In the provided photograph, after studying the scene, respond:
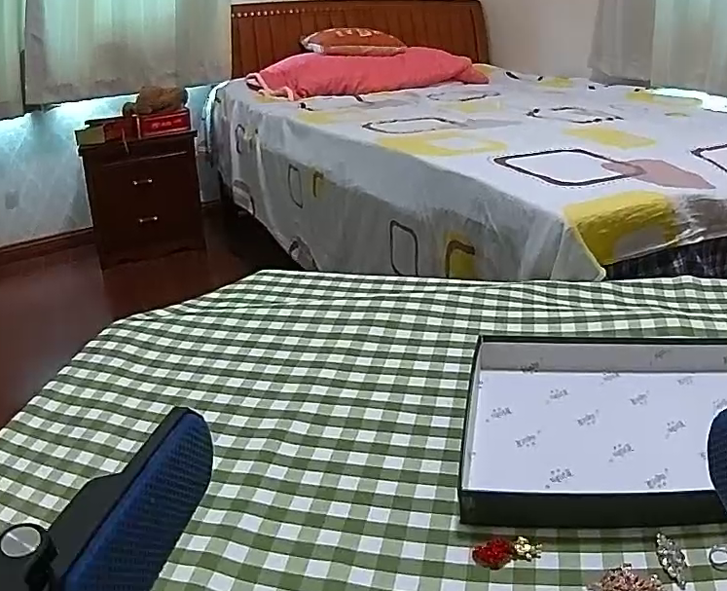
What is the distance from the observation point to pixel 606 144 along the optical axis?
1153 mm

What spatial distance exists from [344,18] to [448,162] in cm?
191.0

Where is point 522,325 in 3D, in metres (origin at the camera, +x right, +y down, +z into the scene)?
(0.168, 0.033, 0.625)

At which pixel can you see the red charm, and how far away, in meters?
(500, 552), 0.347 meters

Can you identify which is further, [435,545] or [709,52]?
[709,52]

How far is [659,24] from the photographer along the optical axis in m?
1.839

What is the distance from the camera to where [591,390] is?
504 millimetres

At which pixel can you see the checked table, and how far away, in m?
[286,396], 0.541 m

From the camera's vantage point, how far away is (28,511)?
0.399 m

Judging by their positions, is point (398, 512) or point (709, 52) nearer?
point (398, 512)

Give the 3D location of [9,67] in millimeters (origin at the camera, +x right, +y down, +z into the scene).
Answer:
(-1419, -827, 1923)

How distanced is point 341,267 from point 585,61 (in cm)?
169.8

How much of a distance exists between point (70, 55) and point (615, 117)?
6.590 ft

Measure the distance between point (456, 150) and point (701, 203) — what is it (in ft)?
1.520

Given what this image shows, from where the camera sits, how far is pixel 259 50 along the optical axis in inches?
96.21

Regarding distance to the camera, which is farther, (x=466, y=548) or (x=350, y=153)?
(x=350, y=153)

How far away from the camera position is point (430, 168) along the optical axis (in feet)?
3.298

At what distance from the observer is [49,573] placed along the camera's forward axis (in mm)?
73

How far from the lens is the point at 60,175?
2.300 metres
